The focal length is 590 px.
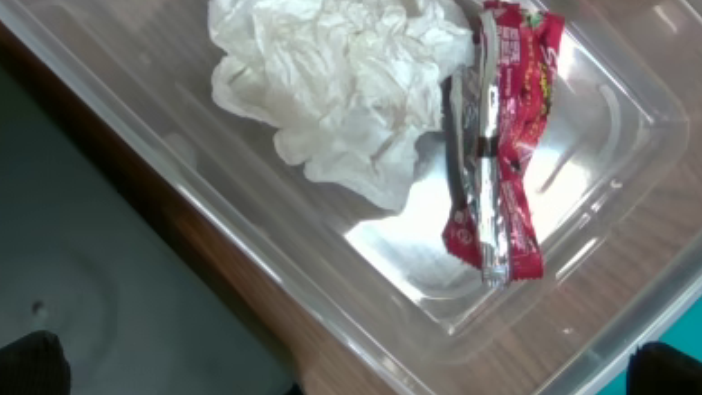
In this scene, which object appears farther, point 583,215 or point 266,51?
point 583,215

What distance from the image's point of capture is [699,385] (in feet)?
0.26

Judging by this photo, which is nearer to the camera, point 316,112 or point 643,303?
point 643,303

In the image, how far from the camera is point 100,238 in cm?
31.7

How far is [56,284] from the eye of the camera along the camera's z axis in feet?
1.05

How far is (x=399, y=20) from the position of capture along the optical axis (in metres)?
0.26

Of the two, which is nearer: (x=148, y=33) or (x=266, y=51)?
(x=266, y=51)

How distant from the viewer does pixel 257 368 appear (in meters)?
0.33

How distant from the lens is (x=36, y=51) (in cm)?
20.0

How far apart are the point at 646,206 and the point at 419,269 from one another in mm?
124

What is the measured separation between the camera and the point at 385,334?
0.32 m

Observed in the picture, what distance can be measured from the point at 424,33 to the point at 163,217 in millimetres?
169

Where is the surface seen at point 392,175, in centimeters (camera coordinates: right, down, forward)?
(2.0, -1.1, 28.1)

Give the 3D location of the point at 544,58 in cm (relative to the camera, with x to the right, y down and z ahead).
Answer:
(9.4, -6.8, 28.2)

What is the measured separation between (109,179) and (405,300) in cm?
17.1

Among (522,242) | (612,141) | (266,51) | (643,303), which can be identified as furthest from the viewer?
(612,141)

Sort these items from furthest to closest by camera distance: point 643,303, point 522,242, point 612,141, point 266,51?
point 612,141 → point 522,242 → point 266,51 → point 643,303

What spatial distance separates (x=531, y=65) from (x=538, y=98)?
1.7 centimetres

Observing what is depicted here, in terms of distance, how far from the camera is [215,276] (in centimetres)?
32.3

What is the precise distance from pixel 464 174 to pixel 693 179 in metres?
0.11

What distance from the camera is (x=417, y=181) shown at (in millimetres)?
311

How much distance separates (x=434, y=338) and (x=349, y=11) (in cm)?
17.9

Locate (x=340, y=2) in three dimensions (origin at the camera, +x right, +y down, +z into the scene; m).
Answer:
(-0.005, -0.088, 0.258)
